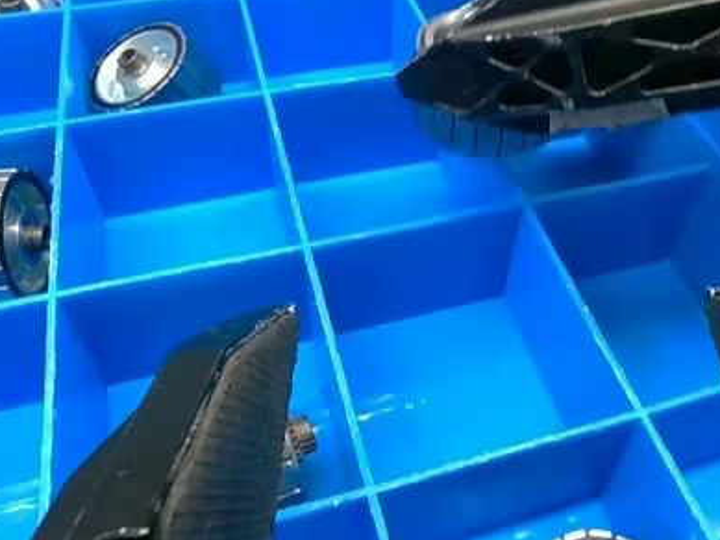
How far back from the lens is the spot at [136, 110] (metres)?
0.188 metres
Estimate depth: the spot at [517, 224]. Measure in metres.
0.167 metres
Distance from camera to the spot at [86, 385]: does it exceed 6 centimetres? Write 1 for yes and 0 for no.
1
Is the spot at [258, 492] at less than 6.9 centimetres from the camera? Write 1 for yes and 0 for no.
0
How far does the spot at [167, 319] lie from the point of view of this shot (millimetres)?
163 millimetres
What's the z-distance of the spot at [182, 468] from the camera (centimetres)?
6.9 centimetres
